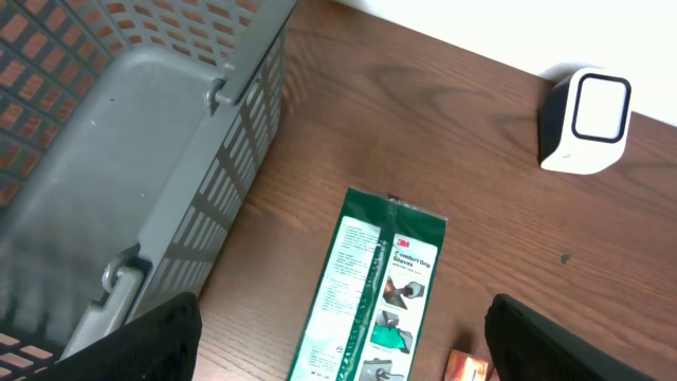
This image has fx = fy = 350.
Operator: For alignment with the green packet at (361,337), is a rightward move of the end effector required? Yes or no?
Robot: yes
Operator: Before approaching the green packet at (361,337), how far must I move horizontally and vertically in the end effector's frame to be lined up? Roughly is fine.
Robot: right by 0.02 m, down by 0.26 m
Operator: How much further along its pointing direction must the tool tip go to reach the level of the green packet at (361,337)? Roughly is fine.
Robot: ~0.22 m
